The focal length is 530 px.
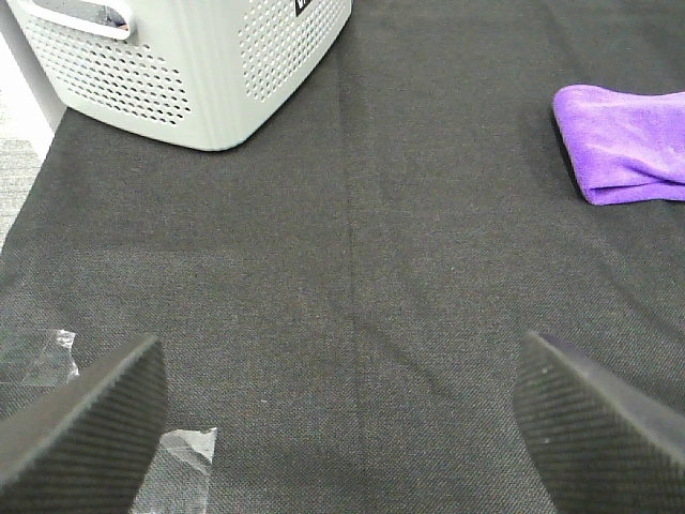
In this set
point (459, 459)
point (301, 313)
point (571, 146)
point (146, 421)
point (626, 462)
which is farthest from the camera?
point (571, 146)

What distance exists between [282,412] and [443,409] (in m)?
0.110

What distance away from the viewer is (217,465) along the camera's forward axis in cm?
33.9

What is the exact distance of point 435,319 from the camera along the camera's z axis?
40.4 centimetres

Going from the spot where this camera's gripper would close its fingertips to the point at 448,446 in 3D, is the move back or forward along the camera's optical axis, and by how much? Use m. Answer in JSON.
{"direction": "forward", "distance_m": 0.225}

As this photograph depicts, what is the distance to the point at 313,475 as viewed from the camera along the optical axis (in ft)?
1.098

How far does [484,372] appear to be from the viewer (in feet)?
1.237

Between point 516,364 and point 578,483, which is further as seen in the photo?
point 516,364

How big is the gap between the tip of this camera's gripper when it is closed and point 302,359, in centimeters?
27.1

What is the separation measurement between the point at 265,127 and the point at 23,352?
29.4cm

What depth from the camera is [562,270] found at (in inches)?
16.98

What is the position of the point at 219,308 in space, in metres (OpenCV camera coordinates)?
(-0.094, 0.059, 0.412)

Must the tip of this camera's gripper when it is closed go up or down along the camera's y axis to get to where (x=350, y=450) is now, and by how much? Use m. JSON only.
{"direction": "down", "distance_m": 0.109}

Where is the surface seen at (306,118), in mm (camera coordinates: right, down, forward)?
(-36, -121, 554)

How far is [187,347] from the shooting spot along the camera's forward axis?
15.39 inches

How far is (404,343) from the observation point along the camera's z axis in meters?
0.391

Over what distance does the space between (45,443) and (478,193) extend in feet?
1.475

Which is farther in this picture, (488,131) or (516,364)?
(488,131)

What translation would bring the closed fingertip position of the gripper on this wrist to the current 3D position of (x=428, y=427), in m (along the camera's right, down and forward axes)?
(0.059, 0.097, 0.232)

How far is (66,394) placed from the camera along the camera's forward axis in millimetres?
89

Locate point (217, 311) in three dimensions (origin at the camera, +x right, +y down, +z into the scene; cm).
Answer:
(-9.5, 6.0, 41.0)

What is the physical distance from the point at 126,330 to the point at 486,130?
1.259ft

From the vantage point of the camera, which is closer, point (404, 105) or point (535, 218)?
point (535, 218)

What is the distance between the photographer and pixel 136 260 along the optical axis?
44.1 cm

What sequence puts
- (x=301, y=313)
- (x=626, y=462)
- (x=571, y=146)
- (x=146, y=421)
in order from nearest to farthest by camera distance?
1. (x=626, y=462)
2. (x=146, y=421)
3. (x=301, y=313)
4. (x=571, y=146)

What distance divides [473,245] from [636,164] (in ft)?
0.548

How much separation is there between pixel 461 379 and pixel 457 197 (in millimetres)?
175
